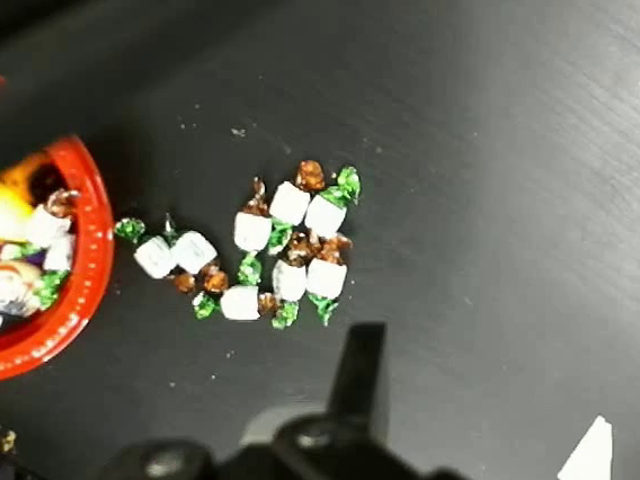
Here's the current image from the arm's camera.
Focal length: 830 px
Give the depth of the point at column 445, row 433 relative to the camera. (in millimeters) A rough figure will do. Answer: Approx. 521 mm.
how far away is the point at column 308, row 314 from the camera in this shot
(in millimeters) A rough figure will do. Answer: Approx. 521 mm.
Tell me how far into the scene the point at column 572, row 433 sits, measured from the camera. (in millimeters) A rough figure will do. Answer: Approx. 508 mm.
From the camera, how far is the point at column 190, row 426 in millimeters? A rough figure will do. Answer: Approx. 545 mm.
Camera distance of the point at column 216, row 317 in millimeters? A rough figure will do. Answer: Approx. 529 mm.
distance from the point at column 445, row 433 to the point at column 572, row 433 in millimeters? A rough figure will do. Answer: Approx. 82 mm.
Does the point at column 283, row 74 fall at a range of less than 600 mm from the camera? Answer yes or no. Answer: Yes.
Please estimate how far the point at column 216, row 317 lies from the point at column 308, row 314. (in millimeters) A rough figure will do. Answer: Approx. 57 mm.
